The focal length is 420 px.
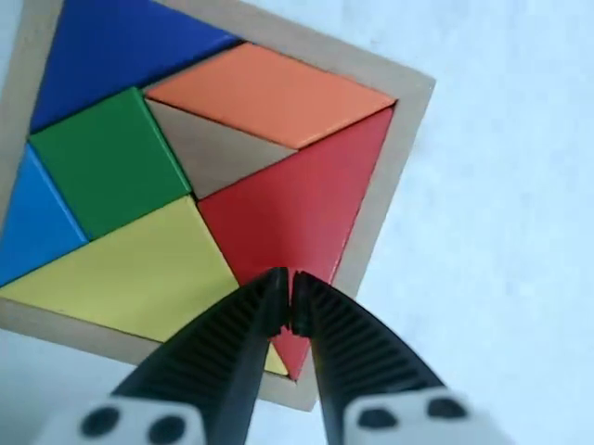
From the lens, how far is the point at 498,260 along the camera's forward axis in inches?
6.02

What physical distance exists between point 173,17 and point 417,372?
0.378 feet

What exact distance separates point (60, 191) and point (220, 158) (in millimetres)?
49

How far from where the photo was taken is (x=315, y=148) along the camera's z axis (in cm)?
13.3

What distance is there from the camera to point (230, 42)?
0.409 ft

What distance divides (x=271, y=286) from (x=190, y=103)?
6.0 cm

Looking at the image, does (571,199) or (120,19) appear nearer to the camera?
(120,19)

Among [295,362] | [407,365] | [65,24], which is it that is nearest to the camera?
[407,365]

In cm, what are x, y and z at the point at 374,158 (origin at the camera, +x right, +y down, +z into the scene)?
(2.3, -2.1, 13.5)

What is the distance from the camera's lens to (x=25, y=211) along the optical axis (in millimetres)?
128

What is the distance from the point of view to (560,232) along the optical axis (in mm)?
153

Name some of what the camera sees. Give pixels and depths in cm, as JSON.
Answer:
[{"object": "orange parallelogram", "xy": [270, 93], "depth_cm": 12.7}, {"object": "small tan triangle", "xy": [209, 153], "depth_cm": 12.9}, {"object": "dark blue triangle", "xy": [112, 47], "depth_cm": 12.2}, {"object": "yellow triangle", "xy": [140, 273], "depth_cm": 13.6}, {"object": "red triangle", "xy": [302, 209], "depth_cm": 13.6}, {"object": "green square", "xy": [107, 162], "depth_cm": 12.6}]

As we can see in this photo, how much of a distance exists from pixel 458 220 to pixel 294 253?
0.060 metres

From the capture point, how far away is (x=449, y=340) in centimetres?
15.7

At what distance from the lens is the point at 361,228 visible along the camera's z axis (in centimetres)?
13.9

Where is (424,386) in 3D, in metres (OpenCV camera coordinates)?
(0.024, 0.032, 0.083)

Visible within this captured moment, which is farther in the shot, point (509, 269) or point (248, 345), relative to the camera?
point (509, 269)

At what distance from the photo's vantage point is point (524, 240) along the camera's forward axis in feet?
0.501
